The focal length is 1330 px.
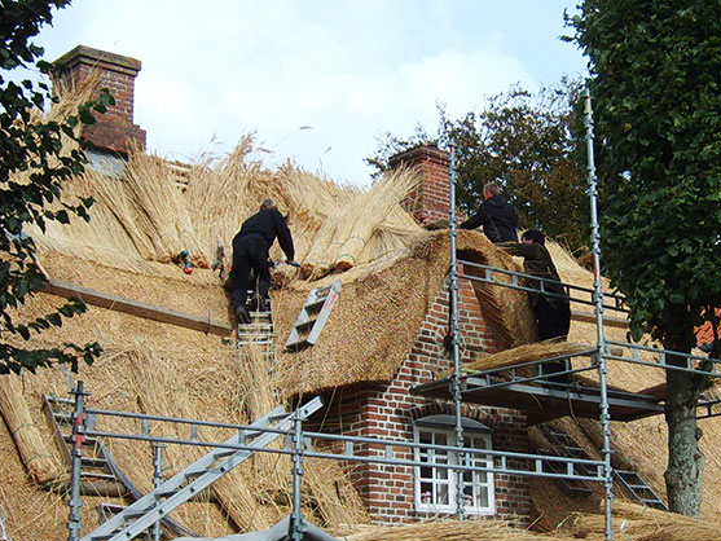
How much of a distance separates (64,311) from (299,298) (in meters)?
5.91

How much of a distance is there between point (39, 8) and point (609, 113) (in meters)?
6.03

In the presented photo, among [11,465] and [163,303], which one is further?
[163,303]

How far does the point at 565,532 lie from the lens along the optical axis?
35.7ft

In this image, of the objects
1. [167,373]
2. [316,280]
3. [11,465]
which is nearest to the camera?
[11,465]

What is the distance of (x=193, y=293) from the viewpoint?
44.4 ft

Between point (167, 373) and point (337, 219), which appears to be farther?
point (337, 219)

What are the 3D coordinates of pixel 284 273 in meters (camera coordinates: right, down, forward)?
(-0.80, 0.03, 14.14)

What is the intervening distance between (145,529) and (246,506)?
1218 millimetres

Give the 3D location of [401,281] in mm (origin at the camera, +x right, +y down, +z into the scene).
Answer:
(383, 102, 12269)

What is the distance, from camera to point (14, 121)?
25.6ft

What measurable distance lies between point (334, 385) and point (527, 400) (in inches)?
70.0

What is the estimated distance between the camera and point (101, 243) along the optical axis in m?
13.7

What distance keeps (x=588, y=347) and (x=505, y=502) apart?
178cm

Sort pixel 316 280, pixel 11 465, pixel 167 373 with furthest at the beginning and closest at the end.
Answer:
1. pixel 316 280
2. pixel 167 373
3. pixel 11 465

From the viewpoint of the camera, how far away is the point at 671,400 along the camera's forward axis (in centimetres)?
1205

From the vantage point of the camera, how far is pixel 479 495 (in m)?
12.1

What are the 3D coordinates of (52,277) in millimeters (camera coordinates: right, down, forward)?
(-2839, 66, 12516)

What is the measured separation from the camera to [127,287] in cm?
1305

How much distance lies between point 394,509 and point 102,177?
220 inches

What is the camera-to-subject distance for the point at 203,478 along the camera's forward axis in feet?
29.4

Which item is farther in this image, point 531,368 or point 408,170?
point 408,170

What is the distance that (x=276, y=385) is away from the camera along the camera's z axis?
39.2 ft
